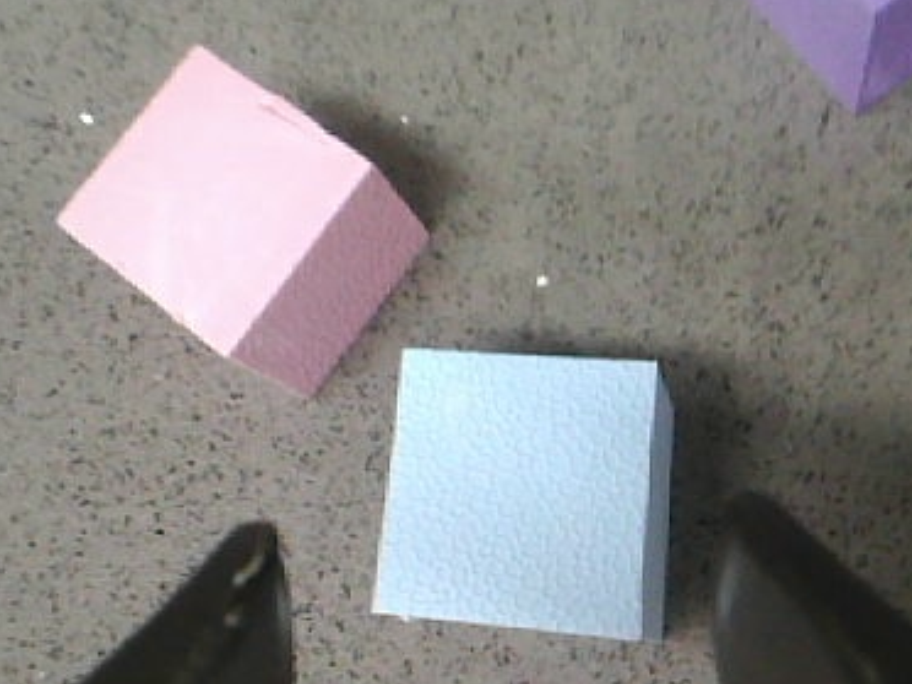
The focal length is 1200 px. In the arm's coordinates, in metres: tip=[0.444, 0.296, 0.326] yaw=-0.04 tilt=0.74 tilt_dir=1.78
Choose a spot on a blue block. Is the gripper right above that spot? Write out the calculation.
Blue block: at (533, 459)
Where the gripper would land: (702, 668)
Gap right in the picture ~ -0.029 m
Gap up in the picture ~ 0.042 m
Picture right, in the arm's axes = (cos(yaw), sin(yaw)) = (cos(-0.04), sin(-0.04)) = (0.999, -0.040)
Picture up, in the arm's axes = (-sin(yaw), cos(yaw)) = (0.040, 0.999)
Move = gap right * picture right + gap up * picture up = -0.029 * (0.999, -0.040) + 0.042 * (0.040, 0.999) = (-0.027, 0.043) m
Goal = tip + move = (0.444, 0.296) + (-0.027, 0.043) = (0.417, 0.339) m
Distance to move = sqrt((-0.027)**2 + 0.043**2) = 0.051 m
Lined up (within 0.02 m)? 0.051 >= 0.02, so no
